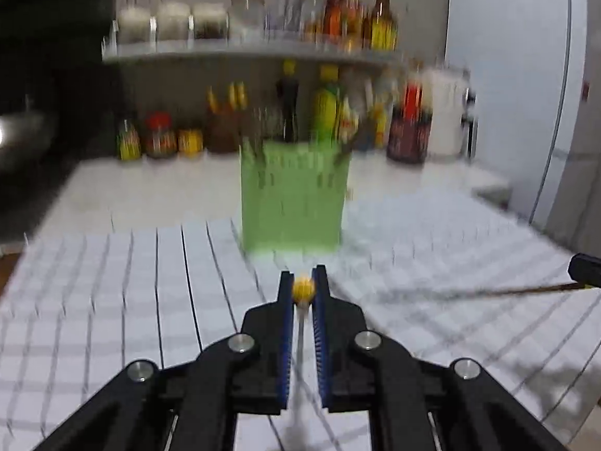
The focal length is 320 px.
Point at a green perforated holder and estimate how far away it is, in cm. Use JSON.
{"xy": [292, 194], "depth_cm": 40.2}
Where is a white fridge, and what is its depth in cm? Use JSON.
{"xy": [532, 18], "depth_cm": 63.5}
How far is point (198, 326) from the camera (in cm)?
29.9
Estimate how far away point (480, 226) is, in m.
0.54
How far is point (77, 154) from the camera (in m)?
0.71
